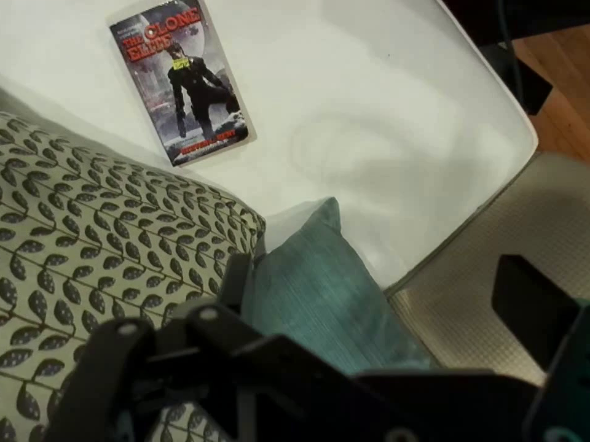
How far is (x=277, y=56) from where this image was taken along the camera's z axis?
558 mm

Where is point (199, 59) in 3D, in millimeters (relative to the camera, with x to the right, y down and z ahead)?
(-111, -187, 521)

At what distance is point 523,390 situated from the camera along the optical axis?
0.302 feet

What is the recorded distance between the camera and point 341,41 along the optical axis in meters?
0.563

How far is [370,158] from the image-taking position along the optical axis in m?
0.617

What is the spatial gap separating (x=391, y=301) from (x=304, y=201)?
206 mm

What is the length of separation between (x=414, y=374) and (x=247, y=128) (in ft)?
1.563

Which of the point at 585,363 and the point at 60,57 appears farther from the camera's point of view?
the point at 60,57

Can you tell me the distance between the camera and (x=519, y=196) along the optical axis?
0.662 m

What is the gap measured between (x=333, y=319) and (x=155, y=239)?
8.74 inches

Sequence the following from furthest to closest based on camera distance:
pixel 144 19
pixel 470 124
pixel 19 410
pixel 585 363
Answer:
1. pixel 470 124
2. pixel 144 19
3. pixel 19 410
4. pixel 585 363

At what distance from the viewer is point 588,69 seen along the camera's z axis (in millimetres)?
1175

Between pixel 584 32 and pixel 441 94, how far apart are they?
81.2 centimetres

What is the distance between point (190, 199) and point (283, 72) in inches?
7.83

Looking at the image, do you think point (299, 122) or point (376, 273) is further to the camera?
point (376, 273)

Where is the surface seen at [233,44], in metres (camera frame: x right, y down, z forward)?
(-0.075, -0.215, 0.547)

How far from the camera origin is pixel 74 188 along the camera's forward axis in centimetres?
41.4

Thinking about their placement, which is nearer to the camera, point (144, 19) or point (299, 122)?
point (144, 19)

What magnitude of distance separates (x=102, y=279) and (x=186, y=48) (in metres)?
0.292

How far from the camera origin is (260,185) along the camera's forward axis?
0.605 metres

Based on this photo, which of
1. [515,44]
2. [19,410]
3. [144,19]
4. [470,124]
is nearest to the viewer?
[19,410]

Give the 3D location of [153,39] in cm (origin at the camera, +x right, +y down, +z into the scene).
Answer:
(-16.0, -20.6, 50.9)

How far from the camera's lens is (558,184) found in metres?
0.637
